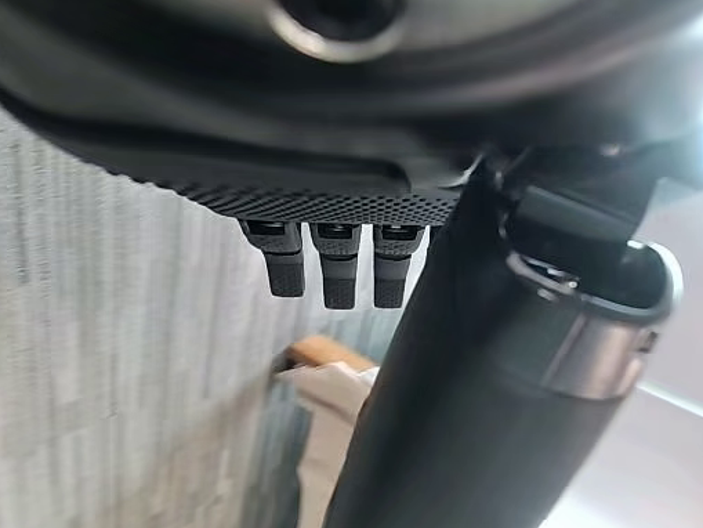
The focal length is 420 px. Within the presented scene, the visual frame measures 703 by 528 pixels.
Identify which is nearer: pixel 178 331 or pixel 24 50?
pixel 24 50

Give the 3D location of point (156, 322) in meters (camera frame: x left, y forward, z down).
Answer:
(0.397, 0.883, 0.123)

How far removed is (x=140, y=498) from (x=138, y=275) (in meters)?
0.615

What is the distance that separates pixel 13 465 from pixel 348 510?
94.4 centimetres

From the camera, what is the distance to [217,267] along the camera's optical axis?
96.1 centimetres

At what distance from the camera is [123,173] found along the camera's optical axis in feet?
0.250

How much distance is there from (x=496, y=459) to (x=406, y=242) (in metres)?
0.089

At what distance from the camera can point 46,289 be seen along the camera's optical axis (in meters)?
0.689

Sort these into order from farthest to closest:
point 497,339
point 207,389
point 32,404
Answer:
point 207,389 → point 32,404 → point 497,339

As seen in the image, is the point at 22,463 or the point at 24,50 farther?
the point at 22,463

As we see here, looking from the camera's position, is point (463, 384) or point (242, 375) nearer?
point (463, 384)

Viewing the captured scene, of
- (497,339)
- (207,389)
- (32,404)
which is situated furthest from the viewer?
(207,389)

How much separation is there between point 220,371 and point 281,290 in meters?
0.977

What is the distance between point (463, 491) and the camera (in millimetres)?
61

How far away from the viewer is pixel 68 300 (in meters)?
0.723

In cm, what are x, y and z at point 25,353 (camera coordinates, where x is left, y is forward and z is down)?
(51.8, 69.6, 14.4)

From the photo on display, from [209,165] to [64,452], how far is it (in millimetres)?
989

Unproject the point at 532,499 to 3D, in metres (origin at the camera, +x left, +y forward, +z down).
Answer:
(-0.028, 0.060, 0.037)

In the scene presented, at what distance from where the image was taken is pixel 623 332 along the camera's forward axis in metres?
0.048

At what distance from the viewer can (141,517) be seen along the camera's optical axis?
3.478ft

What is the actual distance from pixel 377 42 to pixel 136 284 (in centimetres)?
86.2

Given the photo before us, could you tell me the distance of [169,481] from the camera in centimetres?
109.8

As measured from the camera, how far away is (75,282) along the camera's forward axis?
0.721 m
